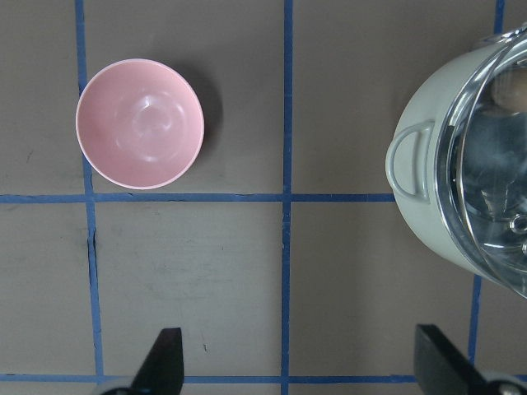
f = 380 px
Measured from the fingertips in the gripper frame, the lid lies 9.1in to the right, 2.5in up and 10.3in forward.
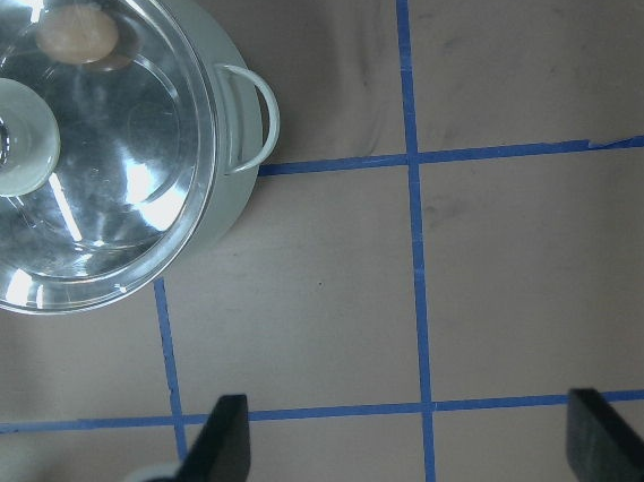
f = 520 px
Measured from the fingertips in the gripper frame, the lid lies 8.7in to the left, 3.9in up and 10.8in forward.
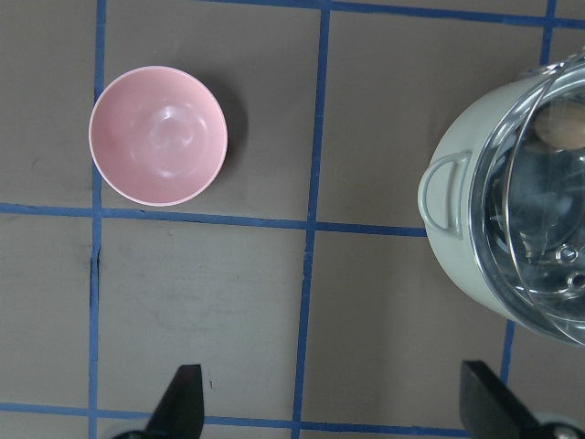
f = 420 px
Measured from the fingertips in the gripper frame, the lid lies 9.5in to the right, 2.3in up and 10.9in forward.
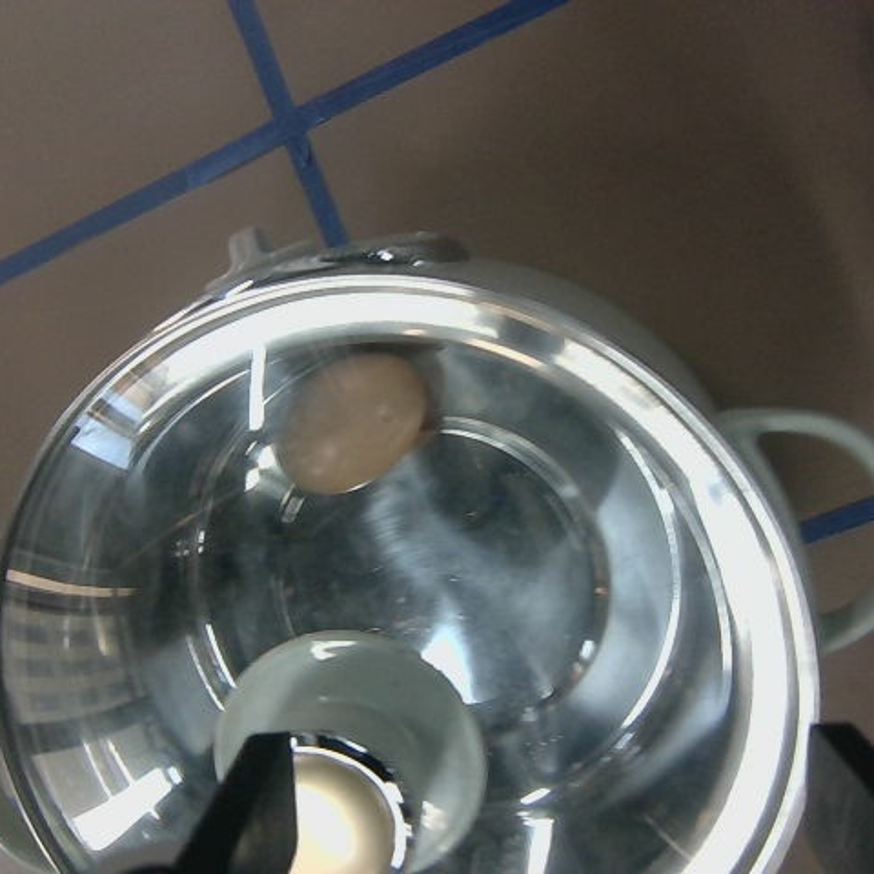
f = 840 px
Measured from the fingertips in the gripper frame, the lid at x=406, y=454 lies 1.6in to the left, 1.5in up and 6.4in forward.
